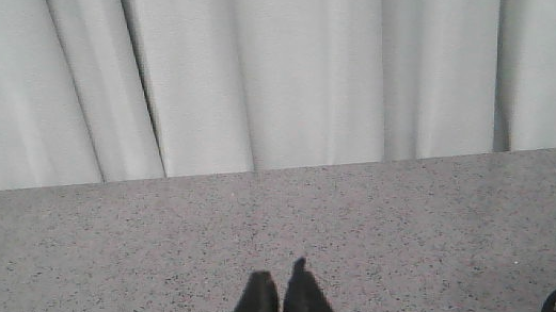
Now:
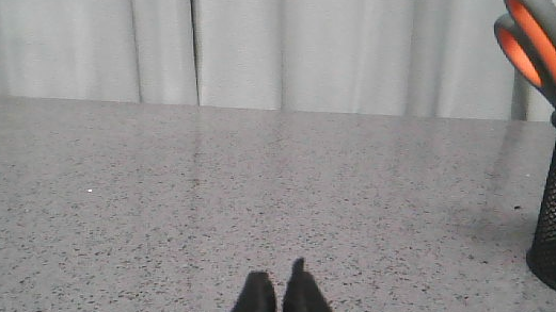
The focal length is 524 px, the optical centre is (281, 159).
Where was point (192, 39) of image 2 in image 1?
[148, 112]
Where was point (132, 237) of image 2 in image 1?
out of view
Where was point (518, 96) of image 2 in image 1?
[499, 126]
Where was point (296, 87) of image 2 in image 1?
[266, 140]
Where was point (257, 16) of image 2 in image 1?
[214, 82]
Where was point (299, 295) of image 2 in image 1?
on the gripper
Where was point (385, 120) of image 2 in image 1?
[363, 173]
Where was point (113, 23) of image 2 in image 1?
[58, 108]
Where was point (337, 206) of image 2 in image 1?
out of view
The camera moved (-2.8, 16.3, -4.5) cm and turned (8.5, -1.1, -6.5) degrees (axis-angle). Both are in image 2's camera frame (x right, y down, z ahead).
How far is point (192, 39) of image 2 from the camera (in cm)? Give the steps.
Match in image 1: (148, 112)
Lens distortion: small
With the camera's turn undone = (148, 112) rotated by (-8.5, 1.1, 6.5) degrees = (161, 176)
Disparity in y = 176 - 39 = 137 px
Pixels from centre = 176 - 159 = 17 px
Depth = (focal length · move down - pixels from centre · move ahead) / disparity = (524 · 16.3 - 17 · (-4.5)) / 137 = (8541.2 - (-76.5)) / 137 = 8617.7 / 137 = 62.9 cm
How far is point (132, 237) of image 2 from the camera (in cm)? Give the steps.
Match in image 1: out of view, so can't triangulate
Depth ≈ 33.9 cm
